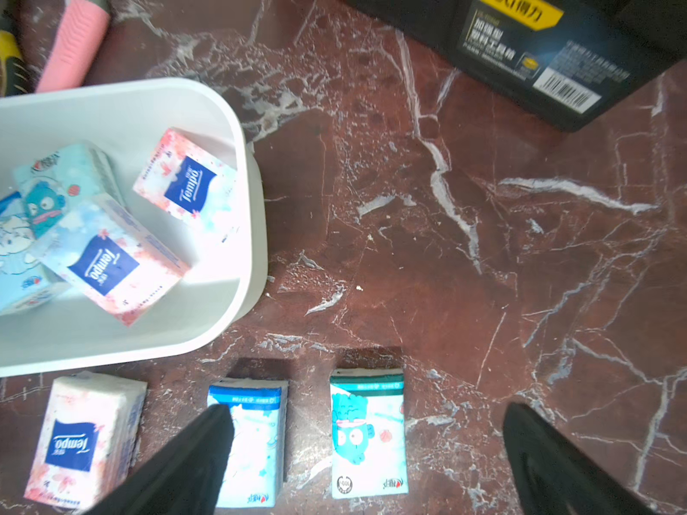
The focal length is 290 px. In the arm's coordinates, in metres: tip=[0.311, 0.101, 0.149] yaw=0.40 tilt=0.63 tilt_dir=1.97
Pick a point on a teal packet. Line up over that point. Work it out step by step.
Teal packet: at (366, 431)
Where the gripper would land: (367, 352)
Gap right in the image ≈ 0.000 m
Gap up in the image ≈ -0.046 m
Image right, in the arm's axes = (cos(yaw), sin(yaw)) = (cos(0.40), sin(0.40)) = (0.921, 0.389)
Image up, in the arm's axes = (-sin(yaw), cos(yaw)) = (-0.389, 0.921)
Move = gap right × image right + gap up × image up = 0.000 × (0.921, 0.389) + (-0.046) × (-0.389, 0.921) = (0.018, -0.042) m
Target = tip + move = (0.311, 0.101) + (0.018, -0.042) = (0.329, 0.059) m
Length of the move = √(0.018² + (-0.042)²) = 0.046 m
Lined up before moving (within 0.02 m)? 0.046 ≥ 0.02, so no
